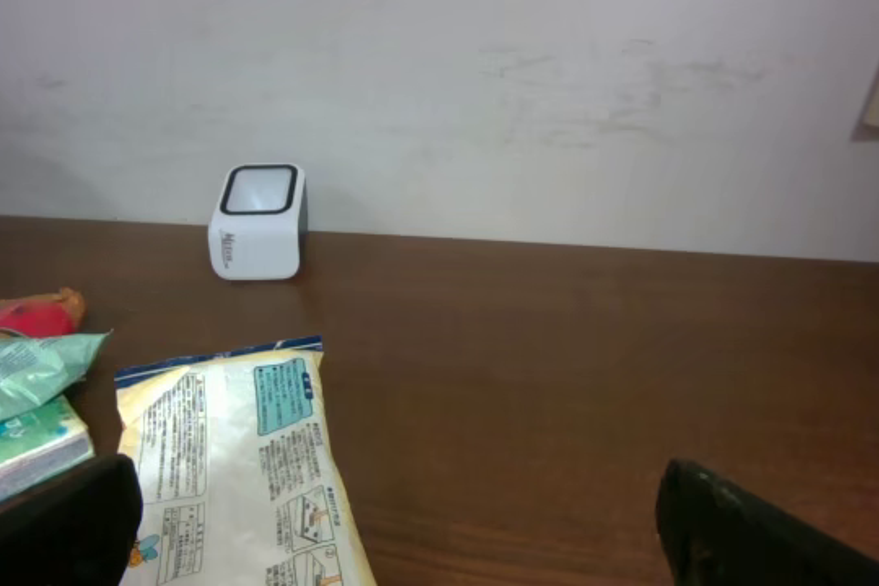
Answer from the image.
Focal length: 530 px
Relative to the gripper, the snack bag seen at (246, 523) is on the left.
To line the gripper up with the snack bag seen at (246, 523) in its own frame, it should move 73 mm left and 137 mm down.
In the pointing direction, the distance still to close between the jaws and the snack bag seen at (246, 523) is 112 mm.
